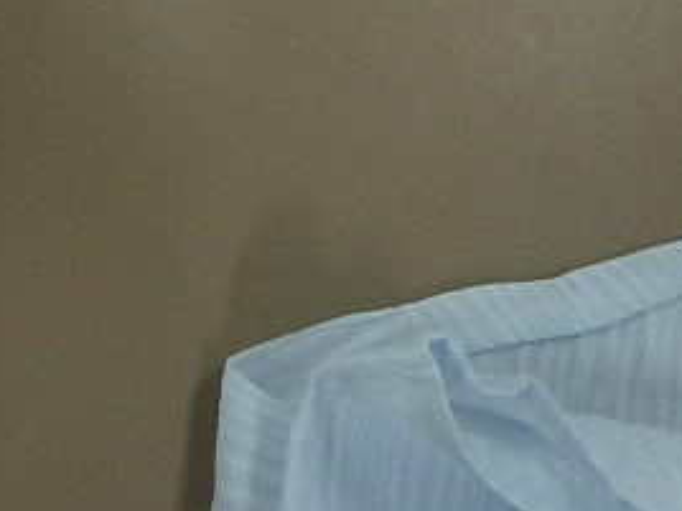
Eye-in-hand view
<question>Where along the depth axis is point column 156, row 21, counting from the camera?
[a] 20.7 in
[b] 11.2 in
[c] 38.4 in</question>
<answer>b</answer>
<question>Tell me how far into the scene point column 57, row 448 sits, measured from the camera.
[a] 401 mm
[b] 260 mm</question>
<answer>b</answer>
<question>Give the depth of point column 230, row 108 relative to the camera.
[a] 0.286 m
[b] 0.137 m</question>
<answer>a</answer>
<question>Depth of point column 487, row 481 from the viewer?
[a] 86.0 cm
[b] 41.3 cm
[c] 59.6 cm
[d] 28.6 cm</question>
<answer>d</answer>
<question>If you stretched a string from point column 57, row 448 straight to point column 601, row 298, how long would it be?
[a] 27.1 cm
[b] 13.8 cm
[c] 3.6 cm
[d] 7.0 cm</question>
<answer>b</answer>
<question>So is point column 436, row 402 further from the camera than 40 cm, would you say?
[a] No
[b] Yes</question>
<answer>a</answer>
